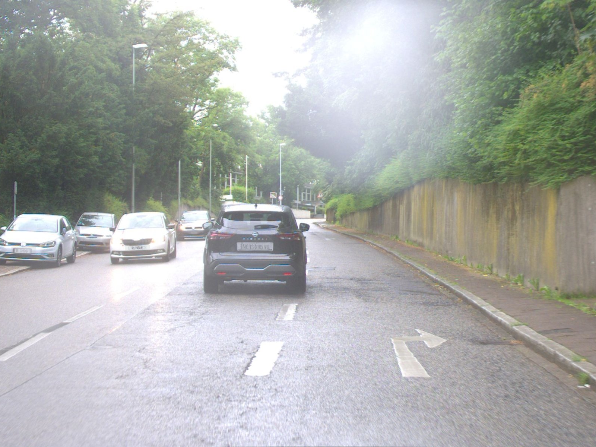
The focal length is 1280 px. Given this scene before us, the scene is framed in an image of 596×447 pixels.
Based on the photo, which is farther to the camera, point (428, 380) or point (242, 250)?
point (242, 250)

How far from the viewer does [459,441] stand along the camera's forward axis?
8464mm

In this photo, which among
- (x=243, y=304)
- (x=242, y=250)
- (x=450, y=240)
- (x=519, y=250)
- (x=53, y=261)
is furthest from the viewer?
(x=450, y=240)

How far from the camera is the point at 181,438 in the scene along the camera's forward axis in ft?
27.5

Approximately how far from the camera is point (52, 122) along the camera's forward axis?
48029mm

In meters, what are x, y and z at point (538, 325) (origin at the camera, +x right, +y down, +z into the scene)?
(2.97, 1.25, 15.69)

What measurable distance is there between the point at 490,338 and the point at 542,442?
6.98 metres

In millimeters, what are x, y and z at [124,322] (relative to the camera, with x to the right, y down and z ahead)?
(-2307, 1302, 17031)

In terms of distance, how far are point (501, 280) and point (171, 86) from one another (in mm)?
55310

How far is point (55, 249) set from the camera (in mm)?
35611

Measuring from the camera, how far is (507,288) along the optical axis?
2300cm

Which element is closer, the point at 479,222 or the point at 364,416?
the point at 364,416

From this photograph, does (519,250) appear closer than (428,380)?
No

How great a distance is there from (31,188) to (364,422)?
3883 centimetres

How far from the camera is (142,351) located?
13488 millimetres

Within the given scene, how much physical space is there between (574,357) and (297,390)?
3.28m

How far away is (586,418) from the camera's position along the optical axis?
9.37 m

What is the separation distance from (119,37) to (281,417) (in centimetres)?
6731

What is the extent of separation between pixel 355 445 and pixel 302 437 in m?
0.37

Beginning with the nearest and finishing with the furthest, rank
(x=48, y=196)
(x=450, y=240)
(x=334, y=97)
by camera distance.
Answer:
1. (x=450, y=240)
2. (x=48, y=196)
3. (x=334, y=97)

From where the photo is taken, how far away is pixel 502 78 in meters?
24.6

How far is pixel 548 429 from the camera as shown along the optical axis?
895 cm

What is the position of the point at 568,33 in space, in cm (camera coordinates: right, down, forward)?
(470, -329, 2212)
